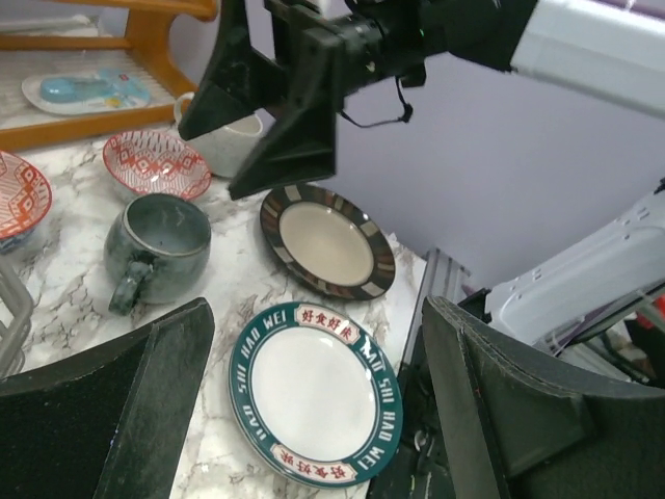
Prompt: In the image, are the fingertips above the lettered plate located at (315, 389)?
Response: yes

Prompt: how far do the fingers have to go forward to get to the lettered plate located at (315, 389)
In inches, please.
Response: approx. 3.5in

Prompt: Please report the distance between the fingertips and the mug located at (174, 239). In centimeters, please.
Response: approx. 30.1cm

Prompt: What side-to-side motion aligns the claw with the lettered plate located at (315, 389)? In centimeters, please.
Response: left 1.5cm

